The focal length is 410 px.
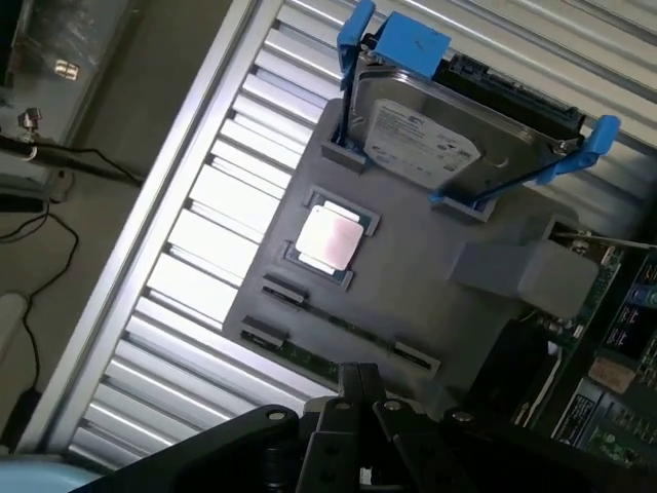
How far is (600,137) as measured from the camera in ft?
0.51

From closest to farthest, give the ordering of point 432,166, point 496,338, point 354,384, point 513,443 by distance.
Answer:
point 513,443
point 354,384
point 432,166
point 496,338

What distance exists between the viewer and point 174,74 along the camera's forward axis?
1.12 metres

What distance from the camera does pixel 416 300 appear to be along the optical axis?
0.31 m

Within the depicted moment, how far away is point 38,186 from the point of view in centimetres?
103.7

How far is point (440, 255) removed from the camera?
0.31 m

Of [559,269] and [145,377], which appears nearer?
[559,269]

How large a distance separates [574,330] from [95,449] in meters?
0.37

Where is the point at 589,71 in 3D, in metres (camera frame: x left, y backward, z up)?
(-0.209, -0.319, 0.144)

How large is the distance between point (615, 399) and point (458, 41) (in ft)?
0.97

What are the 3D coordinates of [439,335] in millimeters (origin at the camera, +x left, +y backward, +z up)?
(-87, -314, -65)

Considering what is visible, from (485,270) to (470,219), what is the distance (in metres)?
0.06

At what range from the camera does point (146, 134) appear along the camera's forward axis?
44.46 inches

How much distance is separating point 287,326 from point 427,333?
0.11 metres

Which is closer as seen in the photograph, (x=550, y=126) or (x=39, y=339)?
(x=550, y=126)

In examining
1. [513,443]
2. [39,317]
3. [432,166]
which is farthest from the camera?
[39,317]

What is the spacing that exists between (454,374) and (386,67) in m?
0.24

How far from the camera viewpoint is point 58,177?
1.12 m

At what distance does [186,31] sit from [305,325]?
1.12 m

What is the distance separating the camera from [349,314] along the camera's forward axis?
31.5cm

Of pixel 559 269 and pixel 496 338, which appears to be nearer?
pixel 559 269

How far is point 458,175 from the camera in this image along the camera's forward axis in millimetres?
245

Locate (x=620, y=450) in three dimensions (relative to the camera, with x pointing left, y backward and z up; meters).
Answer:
(-0.195, -0.266, -0.133)
